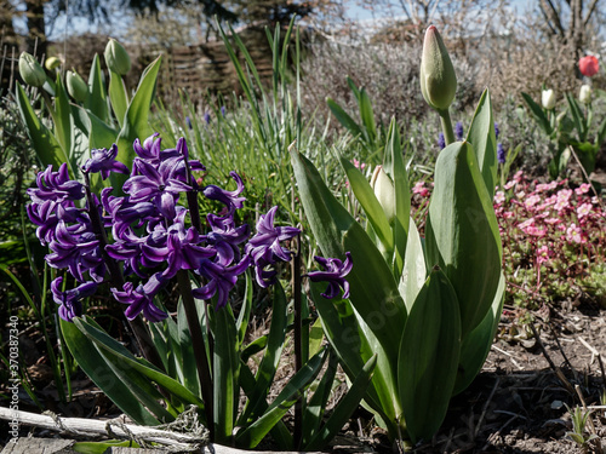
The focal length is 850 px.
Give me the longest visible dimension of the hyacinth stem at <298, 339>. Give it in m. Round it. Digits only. 0.14
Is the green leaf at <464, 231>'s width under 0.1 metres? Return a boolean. True
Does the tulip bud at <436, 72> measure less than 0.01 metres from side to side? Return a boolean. False
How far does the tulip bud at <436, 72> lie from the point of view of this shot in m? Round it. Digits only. 0.61
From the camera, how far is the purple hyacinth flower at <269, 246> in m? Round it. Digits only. 0.51
